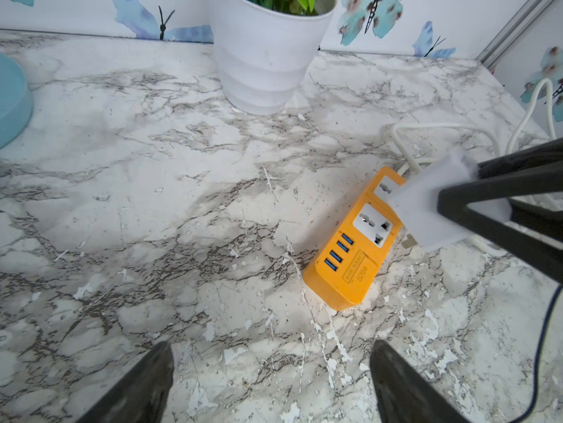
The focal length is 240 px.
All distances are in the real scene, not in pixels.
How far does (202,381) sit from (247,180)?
0.175 metres

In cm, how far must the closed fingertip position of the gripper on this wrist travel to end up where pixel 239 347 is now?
10.9

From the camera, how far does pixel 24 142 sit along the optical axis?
0.697 ft

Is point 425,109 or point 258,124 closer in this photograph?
point 258,124

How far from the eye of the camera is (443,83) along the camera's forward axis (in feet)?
1.585

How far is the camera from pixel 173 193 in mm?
229

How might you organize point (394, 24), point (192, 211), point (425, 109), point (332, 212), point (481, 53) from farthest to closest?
point (481, 53) → point (394, 24) → point (425, 109) → point (332, 212) → point (192, 211)

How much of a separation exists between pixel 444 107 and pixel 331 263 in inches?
15.87

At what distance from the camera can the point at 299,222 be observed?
0.254m

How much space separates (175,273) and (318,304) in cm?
13.1

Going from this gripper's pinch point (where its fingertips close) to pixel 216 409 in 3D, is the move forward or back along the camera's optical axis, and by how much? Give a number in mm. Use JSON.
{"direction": "forward", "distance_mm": 71}

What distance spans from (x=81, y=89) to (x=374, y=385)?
1.186 ft

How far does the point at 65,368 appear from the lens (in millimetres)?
152

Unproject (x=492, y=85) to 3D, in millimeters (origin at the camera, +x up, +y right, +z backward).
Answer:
(249, 445, -535)

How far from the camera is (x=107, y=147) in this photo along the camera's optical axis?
0.763 feet

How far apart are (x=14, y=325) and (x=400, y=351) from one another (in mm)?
307

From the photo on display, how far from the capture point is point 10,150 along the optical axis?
206 mm

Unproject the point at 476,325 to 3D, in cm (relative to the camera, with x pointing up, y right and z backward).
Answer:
(-11.1, 20.2, -25.8)

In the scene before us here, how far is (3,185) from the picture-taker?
7.51 inches

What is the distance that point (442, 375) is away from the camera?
8.77 inches

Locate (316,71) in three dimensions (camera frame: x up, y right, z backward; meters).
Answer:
(0.210, 0.054, -0.389)

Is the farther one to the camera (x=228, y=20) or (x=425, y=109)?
(x=425, y=109)

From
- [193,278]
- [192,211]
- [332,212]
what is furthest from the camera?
[332,212]

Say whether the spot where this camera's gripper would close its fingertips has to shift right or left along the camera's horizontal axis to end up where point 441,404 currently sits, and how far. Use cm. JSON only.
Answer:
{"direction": "right", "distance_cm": 4.6}

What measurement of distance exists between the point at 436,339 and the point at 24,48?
21.15 inches

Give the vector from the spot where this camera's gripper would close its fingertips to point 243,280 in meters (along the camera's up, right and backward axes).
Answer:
(-0.006, -0.029, -0.117)
